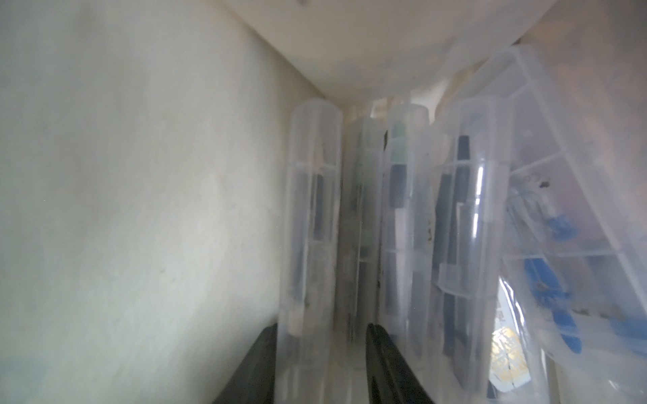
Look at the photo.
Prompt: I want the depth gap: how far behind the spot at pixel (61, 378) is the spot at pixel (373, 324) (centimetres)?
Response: Around 3.9 centimetres.

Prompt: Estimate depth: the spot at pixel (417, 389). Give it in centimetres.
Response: Around 6.3 centimetres.

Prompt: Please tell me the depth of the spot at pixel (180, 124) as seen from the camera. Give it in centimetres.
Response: Around 6.8 centimetres.

